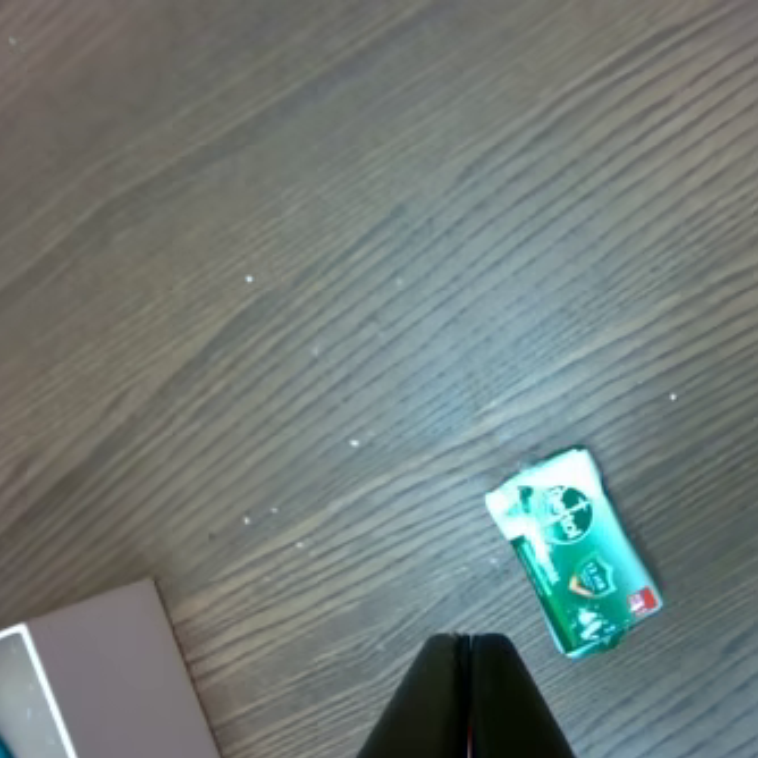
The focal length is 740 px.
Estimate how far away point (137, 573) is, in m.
0.419
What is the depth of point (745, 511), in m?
0.370
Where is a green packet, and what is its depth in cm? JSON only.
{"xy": [550, 509], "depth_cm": 35.7}
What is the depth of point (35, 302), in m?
0.433
